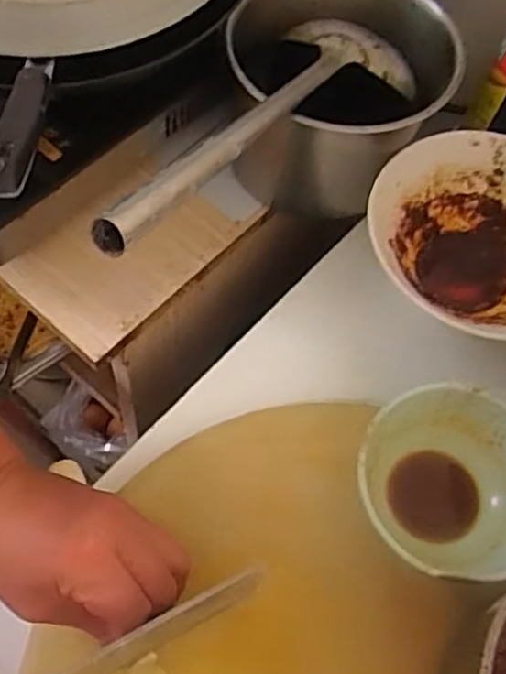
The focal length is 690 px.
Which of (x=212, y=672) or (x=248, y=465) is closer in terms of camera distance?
(x=212, y=672)

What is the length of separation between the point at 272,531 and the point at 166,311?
194mm

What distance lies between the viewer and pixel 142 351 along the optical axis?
560 millimetres

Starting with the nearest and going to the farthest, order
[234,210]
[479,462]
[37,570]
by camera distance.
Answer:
[37,570] < [479,462] < [234,210]

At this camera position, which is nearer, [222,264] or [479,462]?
[479,462]

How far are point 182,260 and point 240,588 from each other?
26.4cm

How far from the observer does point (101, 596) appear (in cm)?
34.2

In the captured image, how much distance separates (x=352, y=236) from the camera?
562 mm

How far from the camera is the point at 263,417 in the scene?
1.560 ft

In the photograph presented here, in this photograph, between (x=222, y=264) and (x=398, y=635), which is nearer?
(x=398, y=635)

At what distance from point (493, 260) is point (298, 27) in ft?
0.766

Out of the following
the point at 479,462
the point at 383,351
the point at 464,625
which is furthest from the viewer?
the point at 383,351

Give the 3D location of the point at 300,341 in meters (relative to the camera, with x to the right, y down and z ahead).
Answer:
(0.035, 0.004, 0.524)

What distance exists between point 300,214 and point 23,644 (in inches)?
15.07

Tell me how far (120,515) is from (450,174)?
14.11 inches

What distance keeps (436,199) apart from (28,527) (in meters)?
0.386

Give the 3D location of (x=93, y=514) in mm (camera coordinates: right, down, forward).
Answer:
(-85, 95, 362)

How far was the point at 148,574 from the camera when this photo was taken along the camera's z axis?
36.5 cm

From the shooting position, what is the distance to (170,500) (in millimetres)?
452

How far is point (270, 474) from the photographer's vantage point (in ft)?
1.528

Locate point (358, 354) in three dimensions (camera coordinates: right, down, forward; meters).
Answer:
(0.077, 0.014, 0.514)

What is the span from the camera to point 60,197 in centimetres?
50.1

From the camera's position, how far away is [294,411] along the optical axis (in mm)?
480
